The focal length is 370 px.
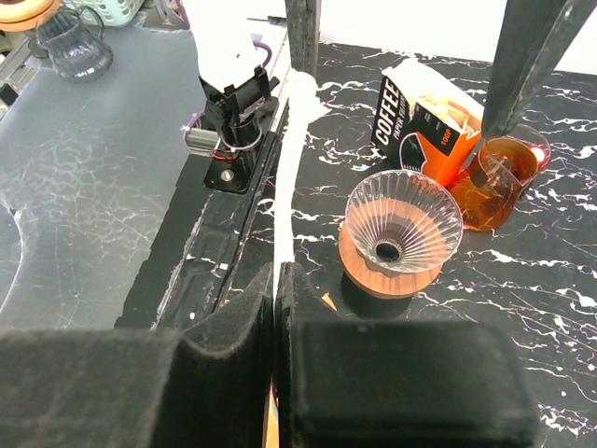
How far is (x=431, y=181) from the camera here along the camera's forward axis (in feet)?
1.044

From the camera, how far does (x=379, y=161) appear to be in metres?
0.567

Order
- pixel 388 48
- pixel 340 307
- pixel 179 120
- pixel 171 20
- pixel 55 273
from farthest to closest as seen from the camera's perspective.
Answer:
1. pixel 171 20
2. pixel 388 48
3. pixel 179 120
4. pixel 55 273
5. pixel 340 307

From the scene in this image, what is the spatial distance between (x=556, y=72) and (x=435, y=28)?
8.85 inches

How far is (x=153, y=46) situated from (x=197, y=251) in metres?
0.473

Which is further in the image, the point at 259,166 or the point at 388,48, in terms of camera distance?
the point at 388,48

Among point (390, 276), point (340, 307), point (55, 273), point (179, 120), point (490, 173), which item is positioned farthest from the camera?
point (179, 120)

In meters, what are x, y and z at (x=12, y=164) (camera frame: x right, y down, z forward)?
(-0.480, -0.105, 0.608)

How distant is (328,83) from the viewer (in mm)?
650

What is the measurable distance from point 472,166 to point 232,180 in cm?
33.5

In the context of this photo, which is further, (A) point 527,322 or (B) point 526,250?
(B) point 526,250

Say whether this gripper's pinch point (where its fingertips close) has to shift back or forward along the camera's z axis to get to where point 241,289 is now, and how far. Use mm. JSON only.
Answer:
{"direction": "forward", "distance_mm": 338}

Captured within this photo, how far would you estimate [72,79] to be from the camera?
680 mm

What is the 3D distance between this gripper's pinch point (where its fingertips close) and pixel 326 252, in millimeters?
357

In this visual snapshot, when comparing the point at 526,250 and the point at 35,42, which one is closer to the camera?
the point at 526,250

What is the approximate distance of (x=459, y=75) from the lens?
645mm

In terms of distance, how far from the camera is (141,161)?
0.593 meters

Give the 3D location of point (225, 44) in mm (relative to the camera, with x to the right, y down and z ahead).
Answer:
(-84, -207, 413)

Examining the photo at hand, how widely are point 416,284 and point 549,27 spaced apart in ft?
0.834

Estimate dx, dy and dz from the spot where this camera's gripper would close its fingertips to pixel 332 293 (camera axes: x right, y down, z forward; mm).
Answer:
(51, 69, 327)

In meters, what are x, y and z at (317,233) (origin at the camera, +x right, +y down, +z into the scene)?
(0.026, 0.009, 0.517)

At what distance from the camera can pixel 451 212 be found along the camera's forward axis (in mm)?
310

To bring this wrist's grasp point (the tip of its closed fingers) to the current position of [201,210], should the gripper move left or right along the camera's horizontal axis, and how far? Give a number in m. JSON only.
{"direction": "left", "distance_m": 0.136}

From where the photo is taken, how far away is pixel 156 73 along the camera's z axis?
0.690m

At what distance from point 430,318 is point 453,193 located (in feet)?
0.571

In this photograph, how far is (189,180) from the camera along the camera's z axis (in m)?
0.569

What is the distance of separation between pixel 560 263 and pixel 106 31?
0.916 meters
